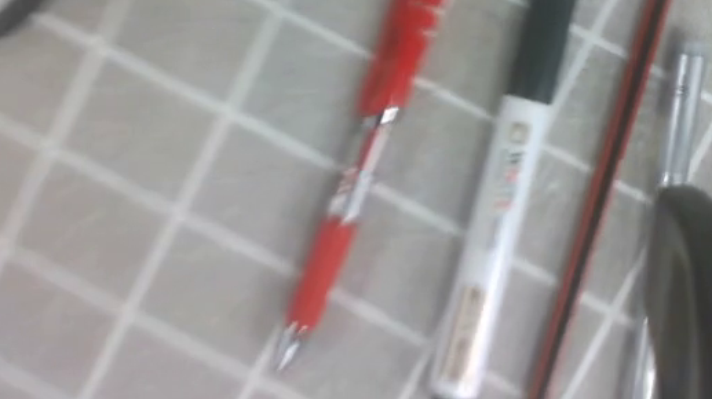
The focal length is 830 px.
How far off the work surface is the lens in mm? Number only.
279
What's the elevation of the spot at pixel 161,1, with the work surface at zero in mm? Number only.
0
